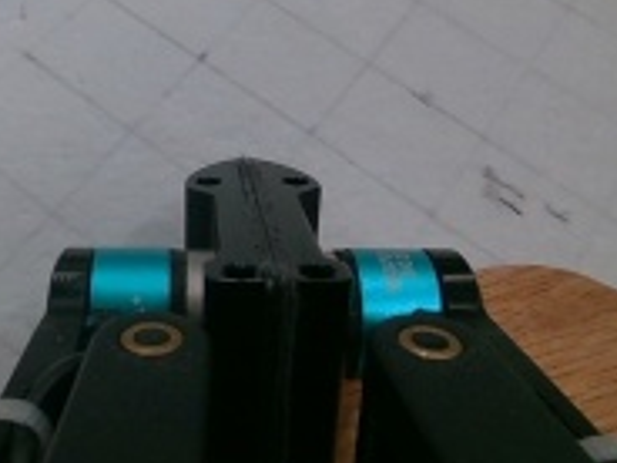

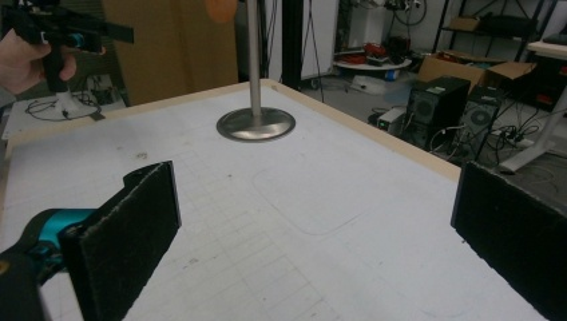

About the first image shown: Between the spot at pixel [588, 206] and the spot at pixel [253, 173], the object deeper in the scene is the spot at pixel [588, 206].
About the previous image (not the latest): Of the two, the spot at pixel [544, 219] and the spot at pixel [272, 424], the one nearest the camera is the spot at pixel [272, 424].
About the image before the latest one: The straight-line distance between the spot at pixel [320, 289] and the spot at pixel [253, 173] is 27 millimetres.
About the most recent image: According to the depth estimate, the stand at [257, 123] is 534 millimetres from the camera.
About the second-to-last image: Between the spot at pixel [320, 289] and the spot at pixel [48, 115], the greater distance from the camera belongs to the spot at pixel [48, 115].
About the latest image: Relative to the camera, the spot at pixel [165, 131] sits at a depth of 525 millimetres.
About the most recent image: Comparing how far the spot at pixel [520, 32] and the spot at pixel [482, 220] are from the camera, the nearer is the spot at pixel [482, 220].
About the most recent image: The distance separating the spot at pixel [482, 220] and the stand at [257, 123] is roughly 475 millimetres.
